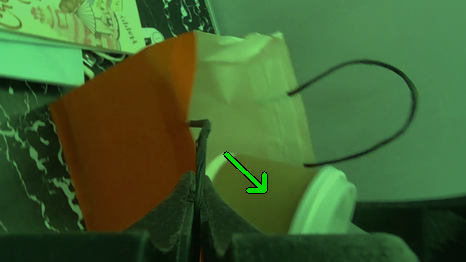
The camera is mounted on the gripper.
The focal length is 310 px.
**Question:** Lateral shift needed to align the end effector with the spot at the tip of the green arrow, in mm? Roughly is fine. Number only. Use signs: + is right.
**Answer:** 46

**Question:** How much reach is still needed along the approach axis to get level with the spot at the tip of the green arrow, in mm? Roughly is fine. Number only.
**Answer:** 27

